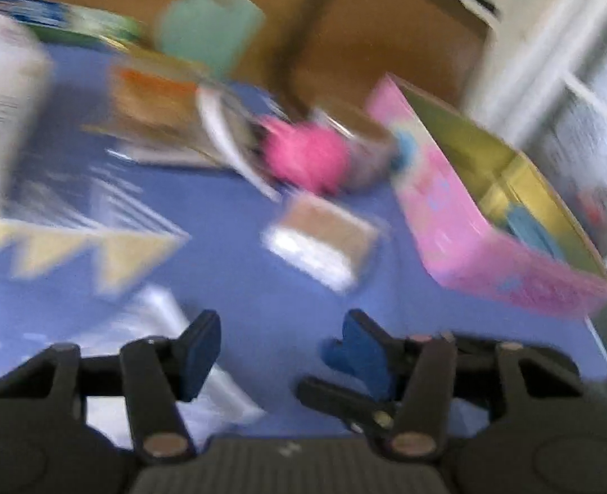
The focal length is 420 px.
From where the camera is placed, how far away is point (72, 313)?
6.95 inches

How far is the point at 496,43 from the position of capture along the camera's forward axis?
648mm

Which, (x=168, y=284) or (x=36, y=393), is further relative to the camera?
(x=168, y=284)

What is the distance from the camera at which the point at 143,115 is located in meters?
0.255

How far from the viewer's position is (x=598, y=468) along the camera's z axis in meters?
0.047

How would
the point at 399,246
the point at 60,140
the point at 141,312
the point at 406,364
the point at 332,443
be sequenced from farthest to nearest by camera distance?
the point at 399,246 > the point at 60,140 > the point at 141,312 > the point at 406,364 > the point at 332,443

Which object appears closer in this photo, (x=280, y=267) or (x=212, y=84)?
(x=280, y=267)

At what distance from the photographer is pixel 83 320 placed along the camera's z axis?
0.178m

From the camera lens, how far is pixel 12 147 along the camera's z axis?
0.202 m

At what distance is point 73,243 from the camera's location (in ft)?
0.668

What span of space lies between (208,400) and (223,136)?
17.8 cm

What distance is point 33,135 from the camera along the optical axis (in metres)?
0.240

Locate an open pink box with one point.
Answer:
[493, 206]

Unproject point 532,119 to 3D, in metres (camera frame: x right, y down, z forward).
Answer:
(0.454, -0.243, 0.708)

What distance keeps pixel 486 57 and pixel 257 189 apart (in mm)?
594

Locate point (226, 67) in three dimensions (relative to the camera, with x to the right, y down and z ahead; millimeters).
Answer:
(-89, -208, 449)

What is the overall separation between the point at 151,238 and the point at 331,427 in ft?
0.482

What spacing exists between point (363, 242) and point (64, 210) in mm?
201
